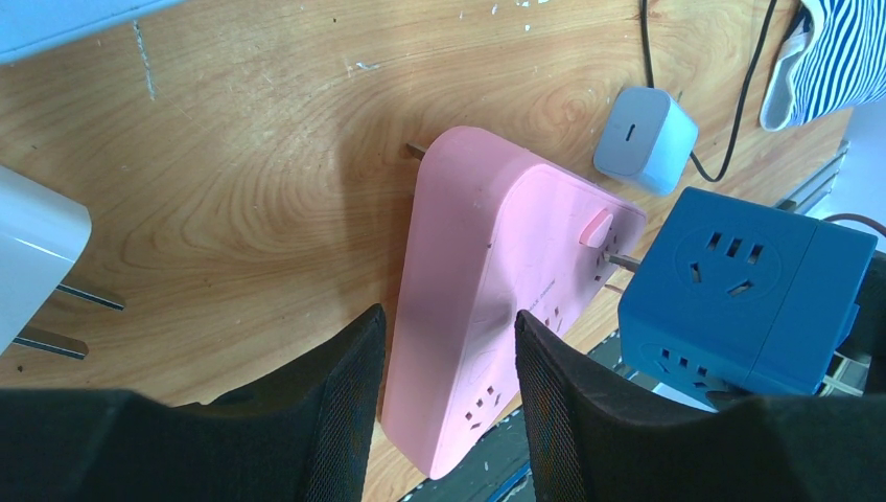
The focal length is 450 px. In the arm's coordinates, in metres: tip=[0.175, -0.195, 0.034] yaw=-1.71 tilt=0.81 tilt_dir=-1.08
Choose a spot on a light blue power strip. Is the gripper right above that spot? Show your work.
Light blue power strip: pixel (41, 23)
Where the gripper would land: (448, 311)
Error right in the image ~ -0.081 m
Error up in the image ~ 0.082 m
Image right, in the arm's axes = (cos(yaw), sin(yaw)) = (cos(-1.71), sin(-1.71)) = (-0.139, -0.990)
Image up, in the arm's axes = (-sin(yaw), cos(yaw)) = (0.990, -0.139)
Move = error right * image right + error up * image up = -0.081 * (-0.139, -0.990) + 0.082 * (0.990, -0.139) = (0.092, 0.069) m
Goal = tip + move = (0.175, -0.195) + (0.092, 0.069) = (0.267, -0.126) m
Length of the move = sqrt(0.092**2 + 0.069**2) = 0.115 m
Lined up (within 0.02 m)? 0.115 >= 0.02, so no
